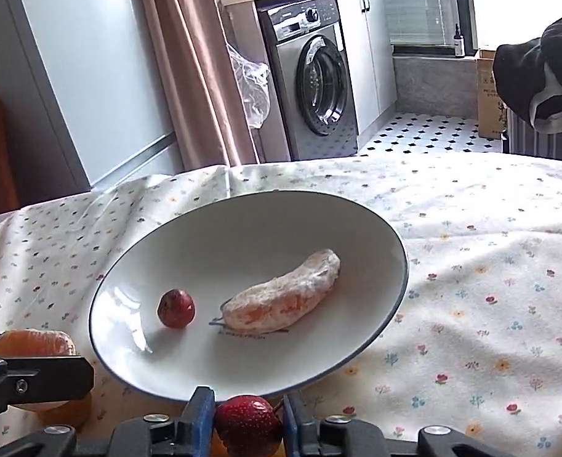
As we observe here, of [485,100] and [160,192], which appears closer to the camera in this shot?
[160,192]

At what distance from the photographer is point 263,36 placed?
1.56m

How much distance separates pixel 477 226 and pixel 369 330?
0.17 m

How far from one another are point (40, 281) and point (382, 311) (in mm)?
334

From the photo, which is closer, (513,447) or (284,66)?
(513,447)

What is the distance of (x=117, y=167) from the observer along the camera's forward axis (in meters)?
1.12

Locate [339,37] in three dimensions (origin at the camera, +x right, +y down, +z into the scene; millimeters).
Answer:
(277, -889, 1995)

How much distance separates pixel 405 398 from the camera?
23.0 centimetres

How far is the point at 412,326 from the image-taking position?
10.83 inches

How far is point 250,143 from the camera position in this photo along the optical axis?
1.42m

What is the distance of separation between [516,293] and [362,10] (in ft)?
7.58

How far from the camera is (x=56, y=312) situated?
35.3cm

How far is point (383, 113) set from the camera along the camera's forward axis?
8.554 ft

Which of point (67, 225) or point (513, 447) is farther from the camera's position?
point (67, 225)

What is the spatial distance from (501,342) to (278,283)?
148 mm

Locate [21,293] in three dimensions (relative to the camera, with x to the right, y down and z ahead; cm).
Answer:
(-25.4, 5.8, 39.6)

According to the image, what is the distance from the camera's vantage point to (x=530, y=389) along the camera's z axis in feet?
0.70

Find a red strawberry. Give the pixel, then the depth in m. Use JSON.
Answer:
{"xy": [248, 428], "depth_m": 0.115}
